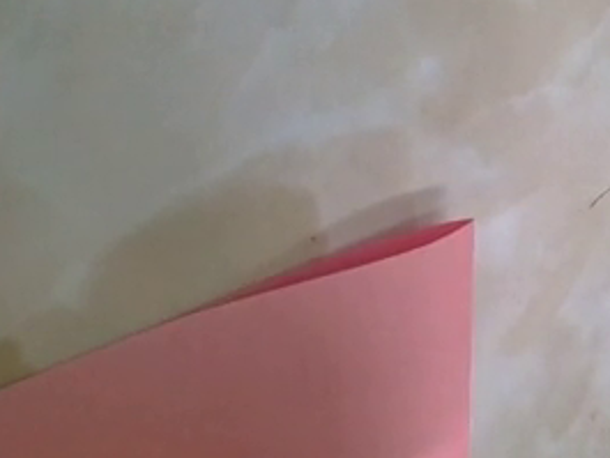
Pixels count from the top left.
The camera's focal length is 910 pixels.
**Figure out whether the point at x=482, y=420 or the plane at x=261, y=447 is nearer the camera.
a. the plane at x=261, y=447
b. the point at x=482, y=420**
a. the plane at x=261, y=447

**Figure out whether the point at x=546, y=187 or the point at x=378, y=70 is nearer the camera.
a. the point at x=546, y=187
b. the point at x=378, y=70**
b. the point at x=378, y=70

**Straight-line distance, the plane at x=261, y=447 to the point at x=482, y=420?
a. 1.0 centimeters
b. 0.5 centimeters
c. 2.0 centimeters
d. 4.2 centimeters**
d. 4.2 centimeters

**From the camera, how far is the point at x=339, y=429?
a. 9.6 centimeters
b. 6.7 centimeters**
a. 9.6 centimeters

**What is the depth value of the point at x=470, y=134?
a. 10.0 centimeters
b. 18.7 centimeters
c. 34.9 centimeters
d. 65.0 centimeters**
a. 10.0 centimeters

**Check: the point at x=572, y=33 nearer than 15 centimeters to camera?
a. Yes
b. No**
a. Yes

